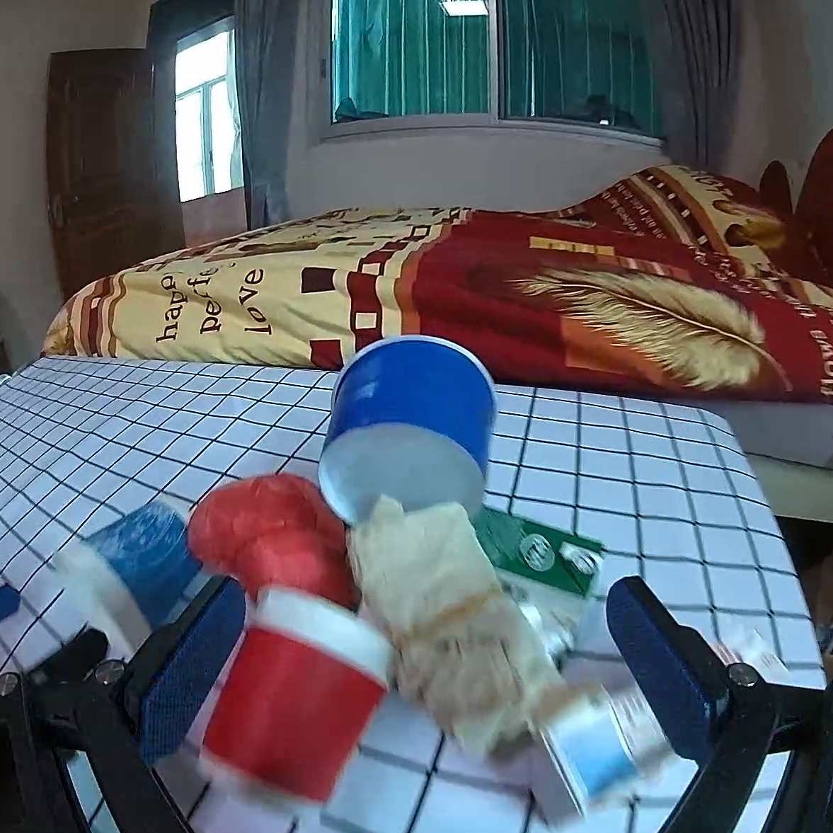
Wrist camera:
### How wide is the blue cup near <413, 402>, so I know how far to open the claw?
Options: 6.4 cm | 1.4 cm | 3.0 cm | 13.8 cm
6.4 cm

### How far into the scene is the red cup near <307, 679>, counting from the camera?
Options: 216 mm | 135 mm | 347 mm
135 mm

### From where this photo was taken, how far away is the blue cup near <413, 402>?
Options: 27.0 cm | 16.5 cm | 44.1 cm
16.5 cm

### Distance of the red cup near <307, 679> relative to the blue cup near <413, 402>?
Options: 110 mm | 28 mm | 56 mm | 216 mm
110 mm

